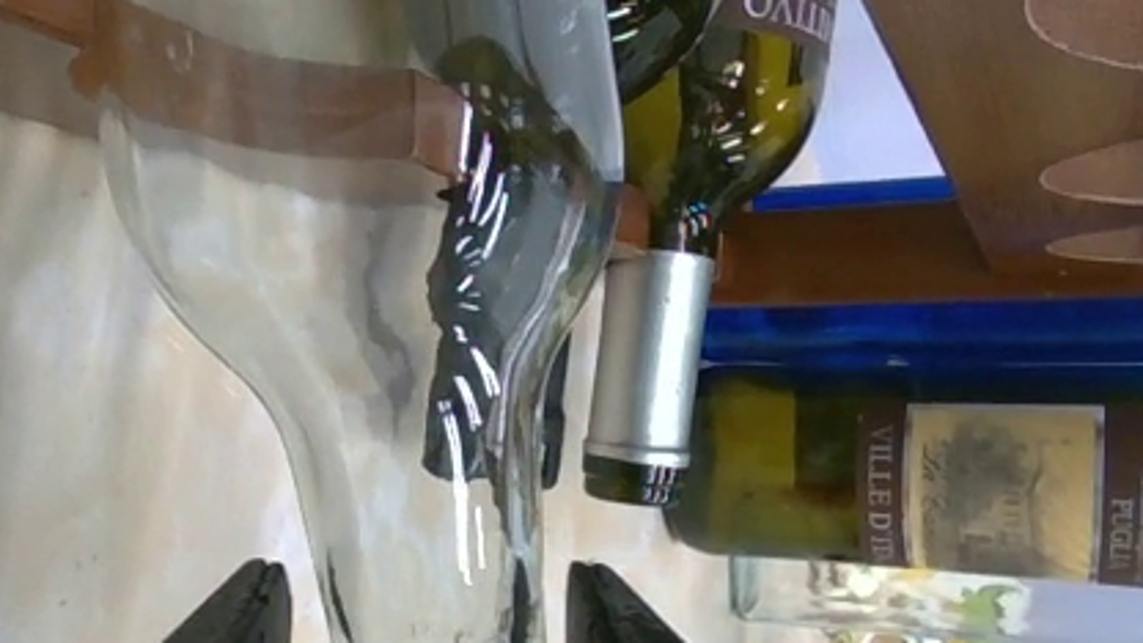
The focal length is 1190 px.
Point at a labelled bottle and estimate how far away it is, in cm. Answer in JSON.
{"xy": [1103, 476], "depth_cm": 37.1}
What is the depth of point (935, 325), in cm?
40.3
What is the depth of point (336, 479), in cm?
13.3
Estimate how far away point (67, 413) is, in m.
0.183
